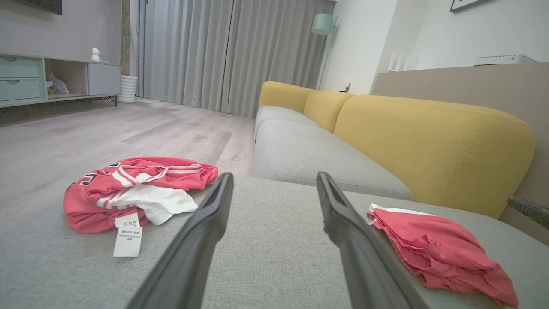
point-to-point distance point (x=141, y=86)–point (x=356, y=252) (centimeters):
424.7
point (x=412, y=159) camera depth (centimeters):
85.3
farther from lens, point (x=329, y=88) or point (x=329, y=249):
point (x=329, y=88)
more distant of point (x=48, y=168) / point (x=141, y=86):
point (x=141, y=86)
point (x=356, y=252) vs point (x=192, y=74) farther:
point (x=192, y=74)
